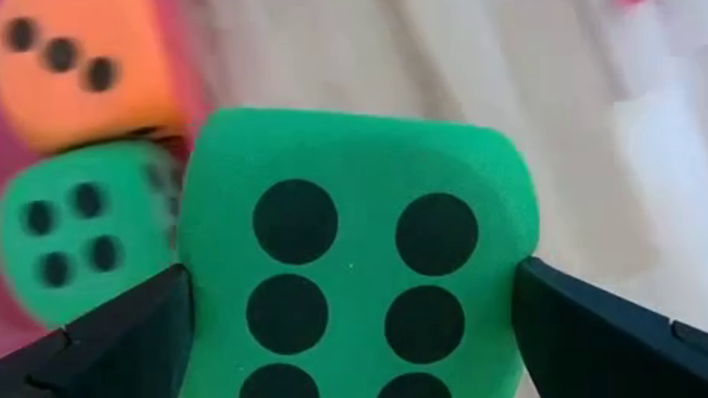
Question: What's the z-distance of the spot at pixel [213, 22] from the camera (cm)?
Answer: Its depth is about 30.6 cm.

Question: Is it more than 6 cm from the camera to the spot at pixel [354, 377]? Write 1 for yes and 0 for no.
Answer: 1

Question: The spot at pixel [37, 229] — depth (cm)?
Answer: 22.4 cm.

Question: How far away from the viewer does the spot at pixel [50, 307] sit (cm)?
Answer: Estimated at 22.4 cm.

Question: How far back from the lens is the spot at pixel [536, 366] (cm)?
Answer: Maybe 9.6 cm.

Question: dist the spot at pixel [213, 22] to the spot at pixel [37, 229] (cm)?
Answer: About 16.1 cm, straight-line.

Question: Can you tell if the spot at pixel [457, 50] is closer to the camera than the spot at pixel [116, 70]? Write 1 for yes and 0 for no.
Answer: 0

